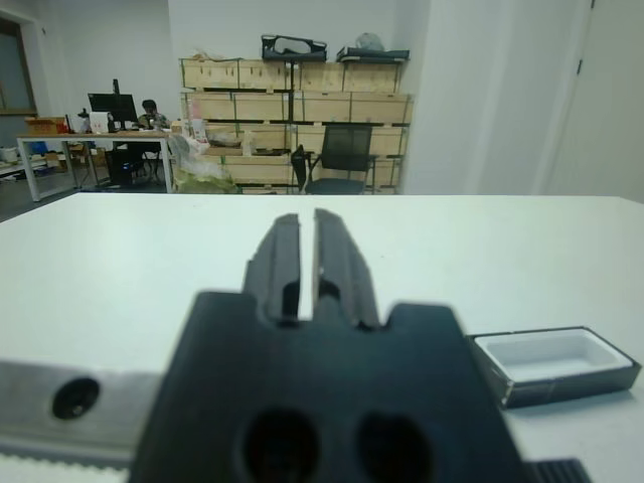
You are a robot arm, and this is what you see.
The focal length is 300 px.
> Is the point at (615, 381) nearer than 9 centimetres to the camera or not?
Nope
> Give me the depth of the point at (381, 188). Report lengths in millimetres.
2593 millimetres
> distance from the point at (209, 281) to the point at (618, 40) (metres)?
2.804 metres
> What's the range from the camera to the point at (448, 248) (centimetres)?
42.4 centimetres
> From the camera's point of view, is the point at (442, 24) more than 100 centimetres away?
Yep
